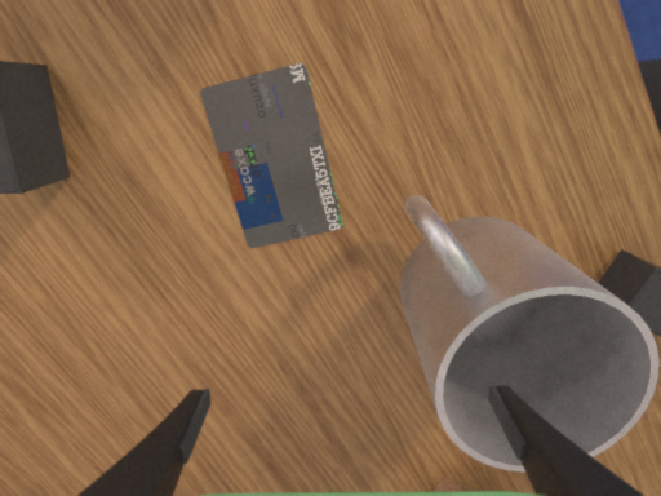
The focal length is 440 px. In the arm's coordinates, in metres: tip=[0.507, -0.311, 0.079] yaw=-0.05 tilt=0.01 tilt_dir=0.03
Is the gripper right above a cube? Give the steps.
Cube: pixel (637, 287)
Spot straight below the gripper: (341, 252)
Error right in the image ≈ 0.150 m
Error up in the image ≈ -0.013 m
Image right, in the arm's axes = (cos(yaw), sin(yaw)) = (cos(-0.05), sin(-0.05)) = (0.999, -0.050)
Image up, in the arm's axes = (-sin(yaw), cos(yaw)) = (0.050, 0.999)
Move = error right · image right + error up · image up = 0.150 · (0.999, -0.050) + (-0.013) · (0.050, 0.999) = (0.149, -0.020) m
Goal = tip + move = (0.507, -0.311) + (0.149, -0.020) = (0.656, -0.331) m
Length of the move = √(0.149² + (-0.020)²) = 0.150 m
Lined up (within 0.02 m)? 0.150 ≥ 0.02, so no
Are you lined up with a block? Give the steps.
Block: pixel (29, 129)
Spot straight below the gripper: (341, 252)
Error right in the image ≈ -0.141 m
Error up in the image ≈ 0.072 m
Image right, in the arm's axes = (cos(yaw), sin(yaw)) = (cos(-0.05), sin(-0.05)) = (0.999, -0.050)
Image up, in the arm's axes = (-sin(yaw), cos(yaw)) = (0.050, 0.999)
Move = error right · image right + error up · image up = -0.141 · (0.999, -0.050) + 0.072 · (0.050, 0.999) = (-0.137, 0.079) m
Goal = tip + move = (0.507, -0.311) + (-0.137, 0.079) = (0.370, -0.232) m
Length of the move = √((-0.137)² + 0.079²) = 0.158 m
Lined up (within 0.02 m)? 0.158 ≥ 0.02, so no
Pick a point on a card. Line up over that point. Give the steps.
Card: pixel (274, 155)
Spot straight below the gripper: (341, 252)
Error right in the image ≈ -0.034 m
Error up in the image ≈ 0.054 m
Image right, in the arm's axes = (cos(yaw), sin(yaw)) = (cos(-0.05), sin(-0.05)) = (0.999, -0.050)
Image up, in the arm's axes = (-sin(yaw), cos(yaw)) = (0.050, 0.999)
Move = error right · image right + error up · image up = -0.034 · (0.999, -0.050) + 0.054 · (0.050, 0.999) = (-0.031, 0.056) m
Goal = tip + move = (0.507, -0.311) + (-0.031, 0.056) = (0.476, -0.255) m
Length of the move = √((-0.031)² + 0.056²) = 0.064 m
Lined up to begin with (within 0.02 m)? 0.064 ≥ 0.02, so no
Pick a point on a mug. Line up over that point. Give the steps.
Mug: pixel (523, 342)
Spot straight below the gripper: (341, 252)
Error right in the image ≈ 0.102 m
Error up in the image ≈ -0.051 m
Image right, in the arm's axes = (cos(yaw), sin(yaw)) = (cos(-0.05), sin(-0.05)) = (0.999, -0.050)
Image up, in the arm's axes = (-sin(yaw), cos(yaw)) = (0.050, 0.999)
Move = error right · image right + error up · image up = 0.102 · (0.999, -0.050) + (-0.051) · (0.050, 0.999) = (0.099, -0.056) m
Goal = tip + move = (0.507, -0.311) + (0.099, -0.056) = (0.606, -0.367) m
Length of the move = √(0.099² + (-0.056)²) = 0.114 m
Lined up to begin with (within 0.02 m)? 0.114 ≥ 0.02, so no
